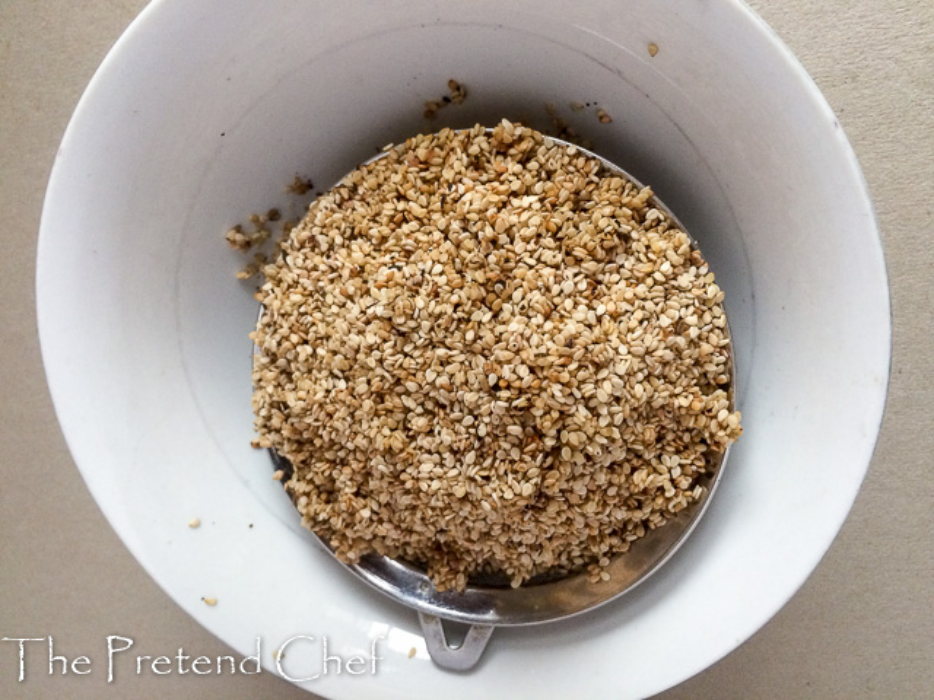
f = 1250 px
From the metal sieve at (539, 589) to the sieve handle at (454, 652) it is 2.2 cm.
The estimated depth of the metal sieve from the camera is 26.0 cm.
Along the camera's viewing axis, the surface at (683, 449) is 24.5 cm out.
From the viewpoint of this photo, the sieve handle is 25.7 cm away.
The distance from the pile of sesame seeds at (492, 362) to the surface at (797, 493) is 6.6 cm.
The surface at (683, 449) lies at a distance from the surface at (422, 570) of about 6.1 cm.
